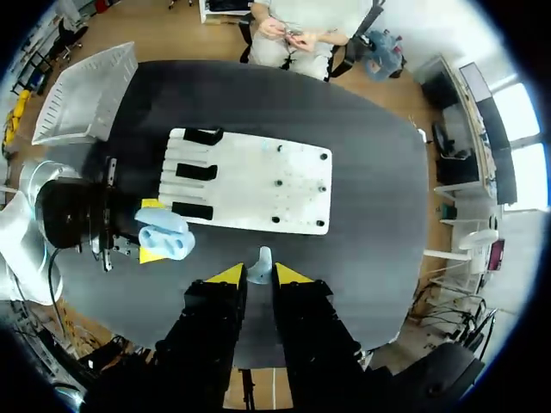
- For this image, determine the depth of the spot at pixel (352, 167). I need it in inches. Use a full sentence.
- The spot at pixel (352, 167) sits 13.2 inches from the camera.
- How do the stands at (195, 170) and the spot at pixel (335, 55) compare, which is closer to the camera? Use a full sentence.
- Between the stands at (195, 170) and the spot at pixel (335, 55), the lens is nearest to the stands at (195, 170).
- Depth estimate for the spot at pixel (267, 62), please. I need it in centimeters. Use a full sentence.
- The camera sees the spot at pixel (267, 62) at a depth of 58.7 centimeters.
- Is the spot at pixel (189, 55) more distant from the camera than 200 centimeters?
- no
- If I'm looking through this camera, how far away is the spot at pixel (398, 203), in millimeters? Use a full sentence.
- The camera is separated from the spot at pixel (398, 203) by 353 millimeters.
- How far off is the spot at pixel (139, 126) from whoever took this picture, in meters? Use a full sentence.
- From the viewpoint of this photo, the spot at pixel (139, 126) is 0.274 meters away.
